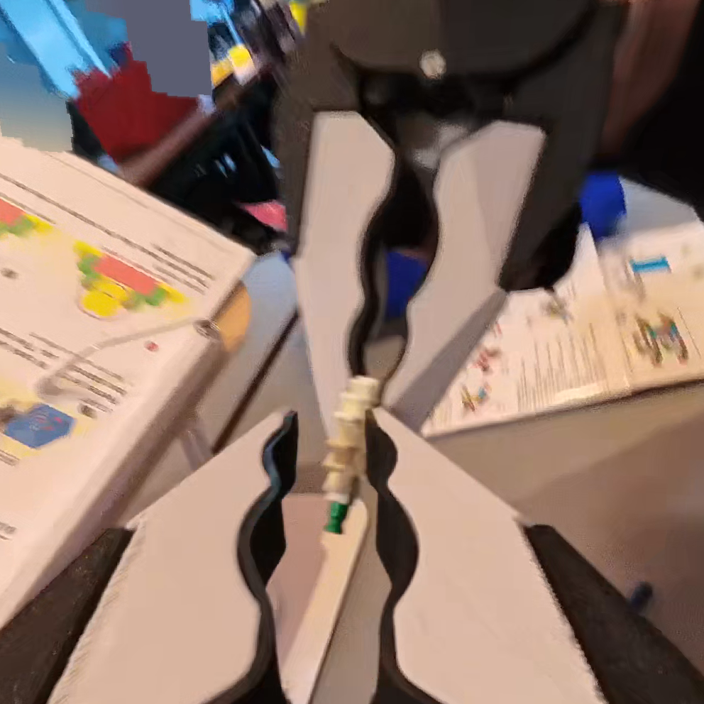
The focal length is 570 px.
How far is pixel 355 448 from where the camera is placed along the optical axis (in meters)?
0.154

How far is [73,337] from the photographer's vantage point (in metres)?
0.315

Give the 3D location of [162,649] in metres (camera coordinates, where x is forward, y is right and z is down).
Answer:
(0.066, -0.024, 0.038)

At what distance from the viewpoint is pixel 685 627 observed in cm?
26.0

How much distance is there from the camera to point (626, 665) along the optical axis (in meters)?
0.066

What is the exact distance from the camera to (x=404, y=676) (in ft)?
0.208

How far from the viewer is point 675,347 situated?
40.5cm

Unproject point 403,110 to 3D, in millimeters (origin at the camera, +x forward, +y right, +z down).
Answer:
(191, 15, -68)

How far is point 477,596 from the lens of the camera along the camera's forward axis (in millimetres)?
76

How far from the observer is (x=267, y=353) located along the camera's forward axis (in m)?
0.665

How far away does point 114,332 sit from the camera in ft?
1.067
